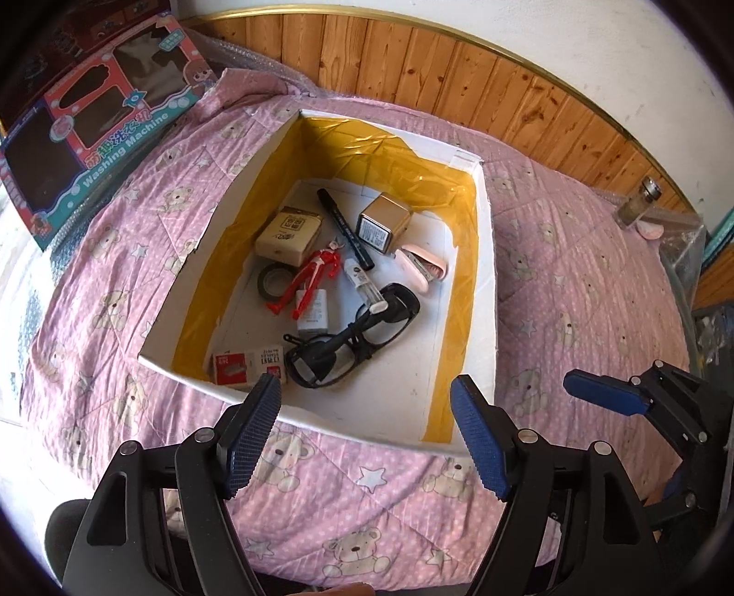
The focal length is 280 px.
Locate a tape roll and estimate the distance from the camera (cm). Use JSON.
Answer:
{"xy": [274, 282], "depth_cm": 29.4}

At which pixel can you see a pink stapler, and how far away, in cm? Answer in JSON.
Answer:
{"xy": [419, 270], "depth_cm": 31.6}

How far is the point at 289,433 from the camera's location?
236mm

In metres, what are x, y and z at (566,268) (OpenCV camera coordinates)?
(0.339, -0.052, 0.397)

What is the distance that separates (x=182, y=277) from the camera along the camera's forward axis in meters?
0.17

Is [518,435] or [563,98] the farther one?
[563,98]

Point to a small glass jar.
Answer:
(638, 206)

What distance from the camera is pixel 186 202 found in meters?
0.34

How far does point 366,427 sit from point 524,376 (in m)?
0.20

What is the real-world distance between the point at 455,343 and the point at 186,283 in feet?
0.74

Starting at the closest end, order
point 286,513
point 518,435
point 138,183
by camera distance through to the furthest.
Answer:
point 518,435 < point 286,513 < point 138,183

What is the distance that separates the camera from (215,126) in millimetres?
413

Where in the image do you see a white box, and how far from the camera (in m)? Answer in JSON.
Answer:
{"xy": [486, 256], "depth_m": 0.219}

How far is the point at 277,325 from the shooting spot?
28.1 cm

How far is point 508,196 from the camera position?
0.45m

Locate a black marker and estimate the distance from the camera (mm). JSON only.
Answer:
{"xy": [346, 229], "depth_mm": 333}

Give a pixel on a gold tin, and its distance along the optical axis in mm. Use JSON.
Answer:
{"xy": [383, 224], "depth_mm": 305}

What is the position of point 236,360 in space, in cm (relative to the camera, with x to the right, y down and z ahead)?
(-12.3, 5.8, 24.3)

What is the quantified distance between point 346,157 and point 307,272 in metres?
0.16

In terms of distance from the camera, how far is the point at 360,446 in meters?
0.24

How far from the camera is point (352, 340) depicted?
28.2 cm

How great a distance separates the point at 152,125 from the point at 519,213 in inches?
27.42

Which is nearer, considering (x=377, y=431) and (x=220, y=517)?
(x=220, y=517)
